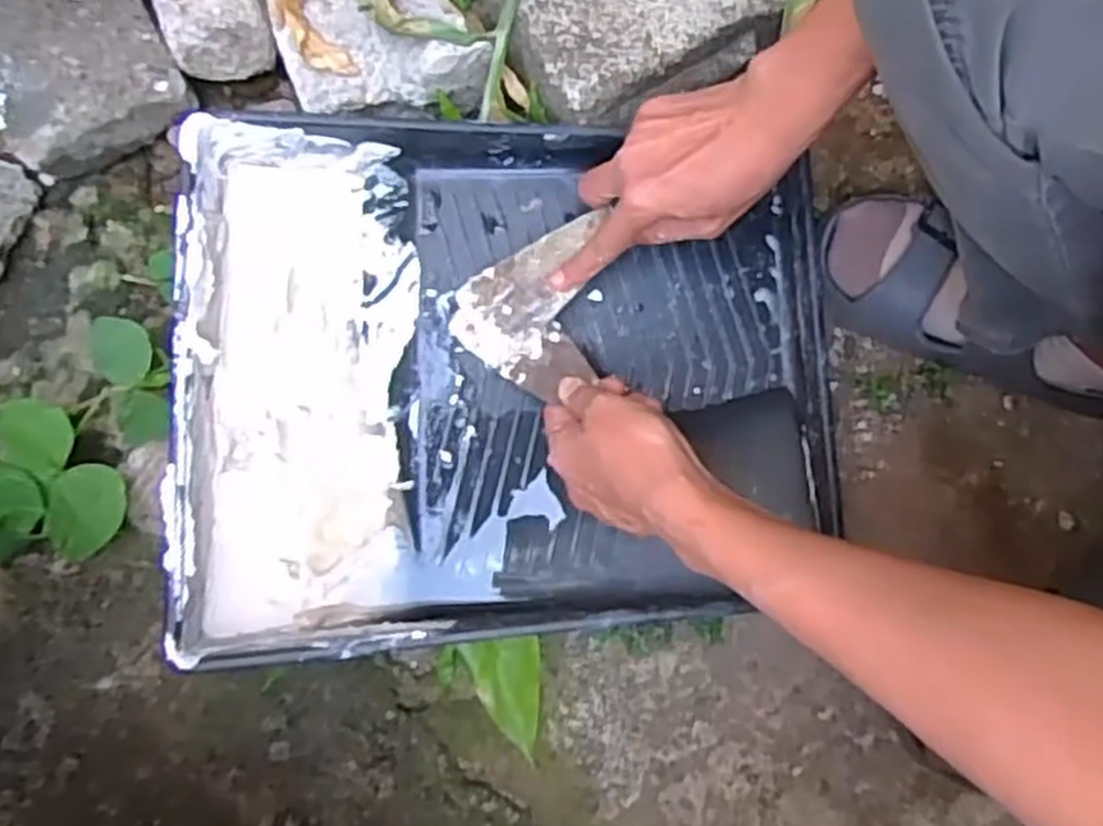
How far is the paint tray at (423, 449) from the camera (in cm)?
49.8
